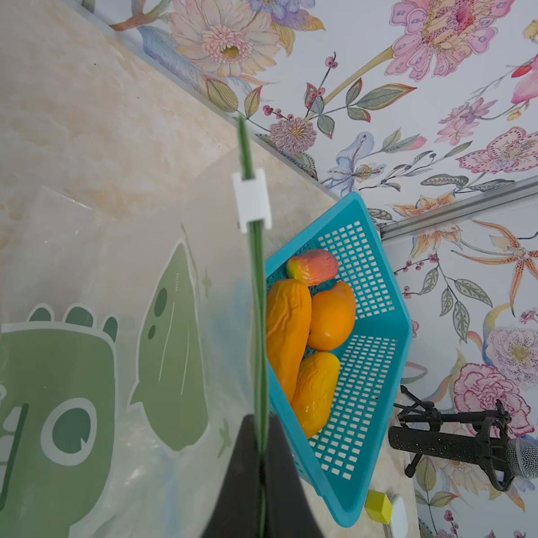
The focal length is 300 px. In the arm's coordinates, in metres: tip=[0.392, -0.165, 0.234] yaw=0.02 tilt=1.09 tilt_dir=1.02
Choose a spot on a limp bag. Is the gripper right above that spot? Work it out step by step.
Limp bag: at (70, 427)
Where the gripper would land: (61, 406)
Offset right in the image ≈ 0.009 m
Offset up in the image ≈ -0.014 m
Image right, in the arm's axes = (cos(yaw), sin(yaw)) = (cos(0.02), sin(0.02)) = (1.000, 0.020)
Image up, in the arm's axes = (-sin(yaw), cos(yaw)) = (-0.020, 1.000)
Move = offset right × image right + offset up × image up = 0.009 × (1.000, 0.020) + (-0.014) × (-0.020, 1.000) = (0.009, -0.014) m
Target = tip + move = (0.392, -0.165) + (0.009, -0.014) = (0.401, -0.179) m
Length of the move = √(0.009² + (-0.014)²) = 0.017 m
Lined up (within 0.02 m)? 0.017 < 0.02, so yes
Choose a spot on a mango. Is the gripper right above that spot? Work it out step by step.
Mango: at (333, 305)
Where the gripper would land: (61, 406)
Offset right in the image ≈ 0.317 m
Offset up in the image ≈ 0.122 m
Image right, in the arm's axes = (cos(yaw), sin(yaw)) = (cos(0.02), sin(0.02)) = (1.000, 0.020)
Image up, in the arm's axes = (-sin(yaw), cos(yaw)) = (-0.020, 1.000)
Move = offset right × image right + offset up × image up = 0.317 × (1.000, 0.020) + 0.122 × (-0.020, 1.000) = (0.315, 0.128) m
Target = tip + move = (0.392, -0.165) + (0.315, 0.128) = (0.707, -0.037) m
Length of the move = √(0.315² + 0.128²) = 0.340 m
Lined up (within 0.02 m)? 0.340 ≥ 0.02, so no
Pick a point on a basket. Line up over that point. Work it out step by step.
Basket: at (336, 458)
Where the gripper would land: (61, 406)
Offset right in the image ≈ 0.300 m
Offset up in the image ≈ -0.064 m
Image right, in the arm's axes = (cos(yaw), sin(yaw)) = (cos(0.02), sin(0.02)) = (1.000, 0.020)
Image up, in the arm's axes = (-sin(yaw), cos(yaw)) = (-0.020, 1.000)
Move = offset right × image right + offset up × image up = 0.300 × (1.000, 0.020) + (-0.064) × (-0.020, 1.000) = (0.301, -0.058) m
Target = tip + move = (0.392, -0.165) + (0.301, -0.058) = (0.693, -0.223) m
Length of the move = √(0.301² + (-0.058)²) = 0.307 m
Lined up before moving (within 0.02 m)? 0.307 ≥ 0.02, so no
